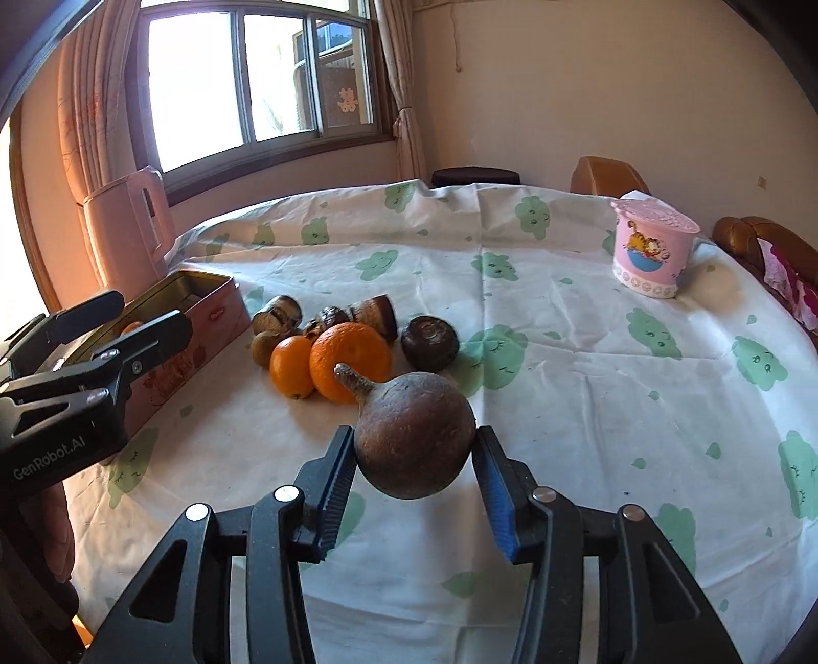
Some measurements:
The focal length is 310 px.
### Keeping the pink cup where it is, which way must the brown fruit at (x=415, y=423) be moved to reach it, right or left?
Right

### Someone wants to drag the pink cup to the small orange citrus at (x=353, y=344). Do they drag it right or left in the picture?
Left

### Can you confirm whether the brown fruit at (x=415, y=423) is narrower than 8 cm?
Yes

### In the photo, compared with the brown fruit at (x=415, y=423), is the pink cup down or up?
Up

